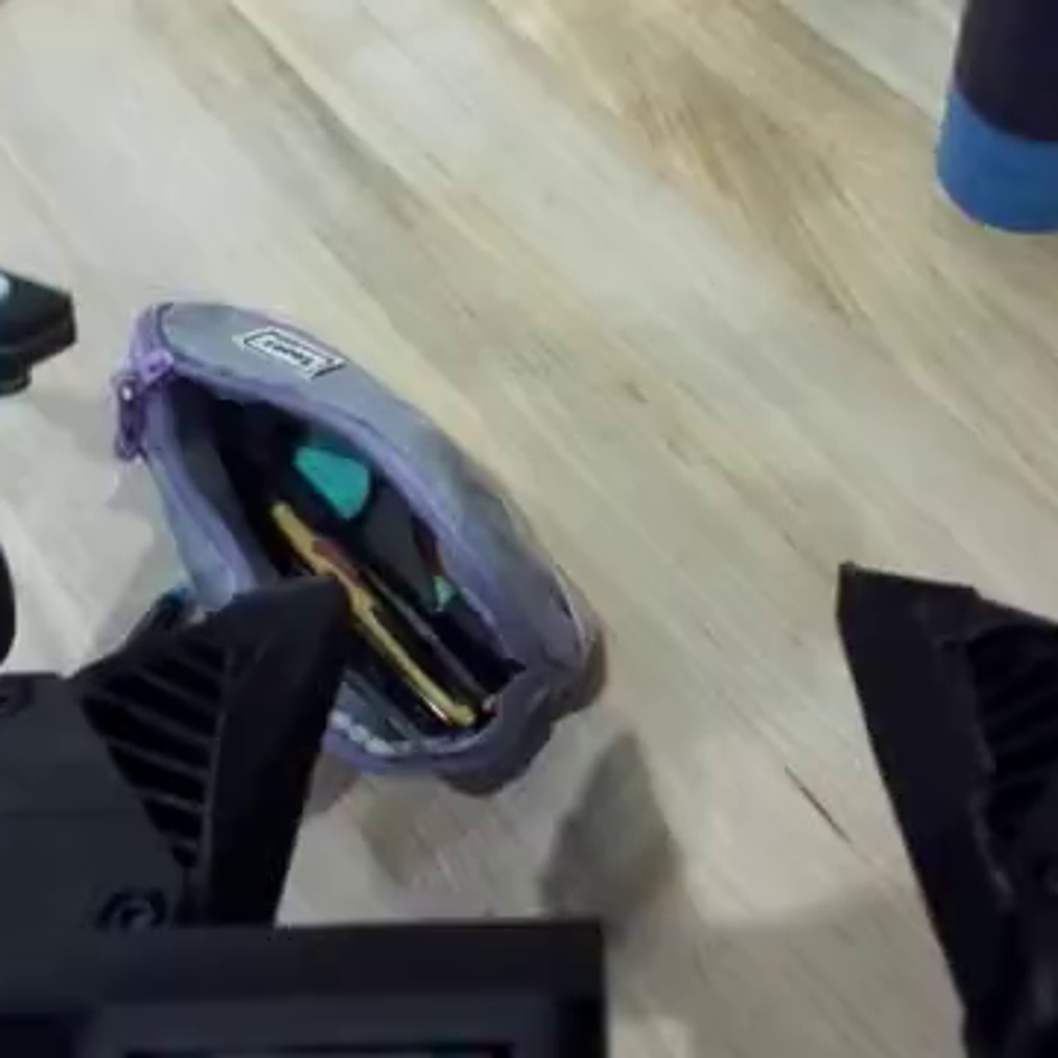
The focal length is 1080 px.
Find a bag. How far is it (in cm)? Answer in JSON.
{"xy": [404, 559], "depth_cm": 39.7}
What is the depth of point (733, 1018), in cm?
36.0
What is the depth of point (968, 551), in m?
0.394
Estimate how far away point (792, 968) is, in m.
0.362
